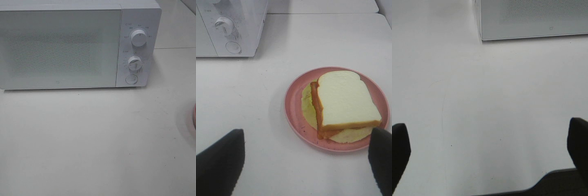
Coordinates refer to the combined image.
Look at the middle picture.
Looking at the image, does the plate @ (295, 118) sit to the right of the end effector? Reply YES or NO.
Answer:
NO
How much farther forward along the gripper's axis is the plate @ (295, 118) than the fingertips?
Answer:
~26.1 cm
